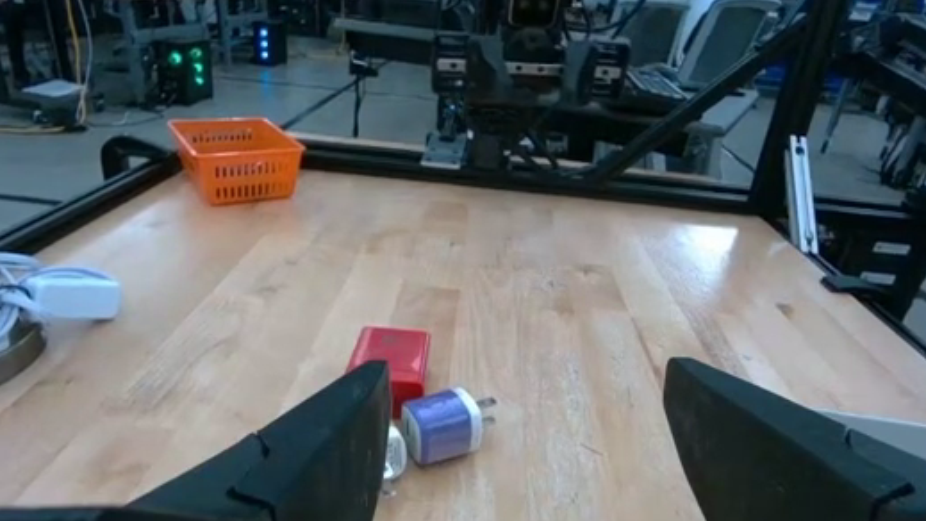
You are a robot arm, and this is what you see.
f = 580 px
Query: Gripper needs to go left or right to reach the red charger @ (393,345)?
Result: Measured against the claw, the red charger @ (393,345) lies left.
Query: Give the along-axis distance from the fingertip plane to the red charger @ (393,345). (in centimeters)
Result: Looking down the gripper's axis, the fingertips are behind the red charger @ (393,345) by 21.6 centimeters.
